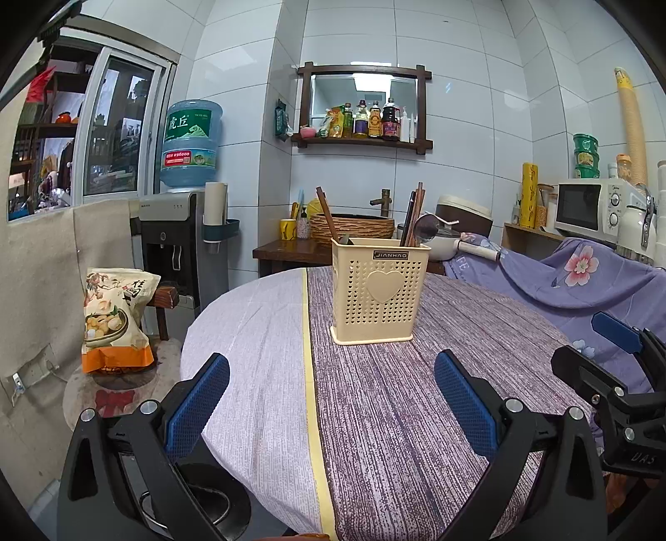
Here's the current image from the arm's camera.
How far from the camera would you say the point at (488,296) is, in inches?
24.2 inches.

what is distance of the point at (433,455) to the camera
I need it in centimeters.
18.8 centimeters.

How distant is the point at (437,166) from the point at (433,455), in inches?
55.2 inches.

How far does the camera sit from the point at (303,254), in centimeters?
102.5 centimeters.

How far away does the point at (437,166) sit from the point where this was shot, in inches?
48.6 inches.

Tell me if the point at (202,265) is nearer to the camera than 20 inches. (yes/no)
No.

